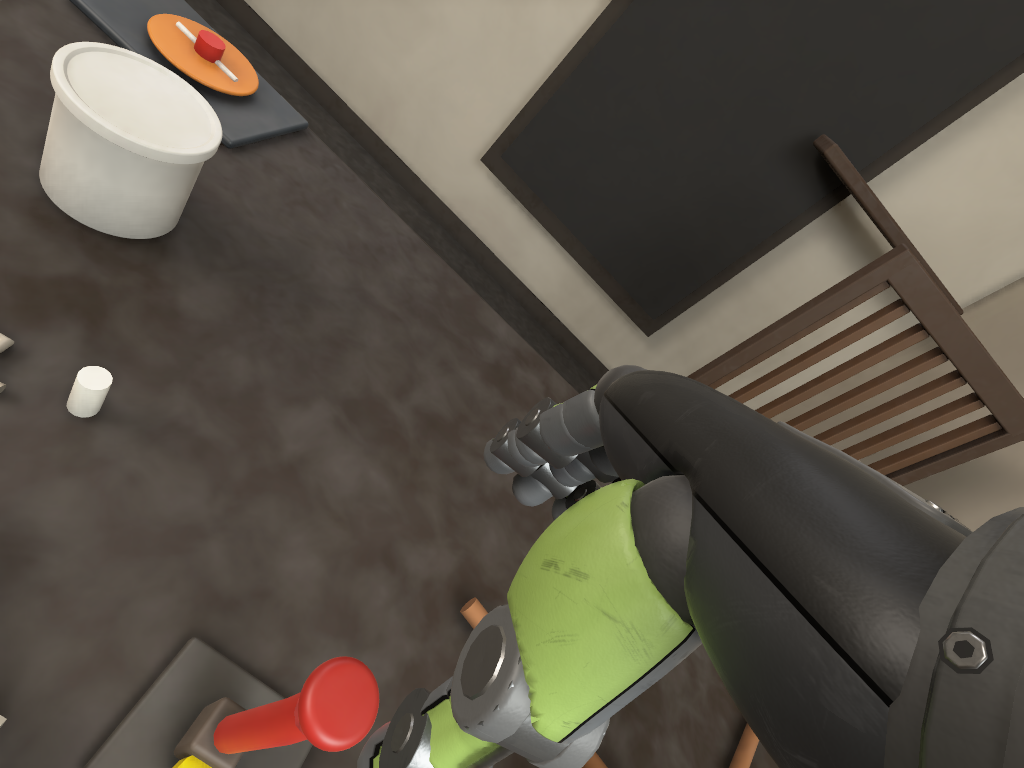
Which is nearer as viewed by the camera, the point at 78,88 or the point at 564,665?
the point at 564,665

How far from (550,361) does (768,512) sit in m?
2.218

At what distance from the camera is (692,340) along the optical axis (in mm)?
2242

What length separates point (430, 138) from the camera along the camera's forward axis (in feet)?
6.861

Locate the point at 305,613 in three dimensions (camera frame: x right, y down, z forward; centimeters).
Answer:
(-13.1, 14.5, 33.9)

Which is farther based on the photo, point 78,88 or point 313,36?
point 313,36

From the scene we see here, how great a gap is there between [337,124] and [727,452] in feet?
7.938

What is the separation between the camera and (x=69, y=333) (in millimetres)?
333

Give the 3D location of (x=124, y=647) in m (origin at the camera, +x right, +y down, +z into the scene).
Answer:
(-0.197, 0.134, 0.273)

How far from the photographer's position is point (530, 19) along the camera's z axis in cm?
178.8

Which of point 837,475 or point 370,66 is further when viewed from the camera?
point 370,66

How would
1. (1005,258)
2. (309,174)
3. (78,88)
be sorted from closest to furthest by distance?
(78,88)
(309,174)
(1005,258)

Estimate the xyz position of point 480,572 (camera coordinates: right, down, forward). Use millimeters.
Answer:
(-26, 158, 448)

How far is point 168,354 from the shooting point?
368mm

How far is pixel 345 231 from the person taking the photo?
56.5 centimetres

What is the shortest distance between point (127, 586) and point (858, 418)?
1.428 meters

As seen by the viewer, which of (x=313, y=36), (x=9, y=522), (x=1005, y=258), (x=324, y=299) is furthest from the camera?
(x=313, y=36)

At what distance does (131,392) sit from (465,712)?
13.44 inches

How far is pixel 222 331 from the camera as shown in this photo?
405 millimetres

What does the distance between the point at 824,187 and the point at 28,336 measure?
202.1cm

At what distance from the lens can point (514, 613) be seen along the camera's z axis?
0.310ft

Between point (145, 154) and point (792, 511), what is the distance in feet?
1.353

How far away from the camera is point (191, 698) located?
273 millimetres
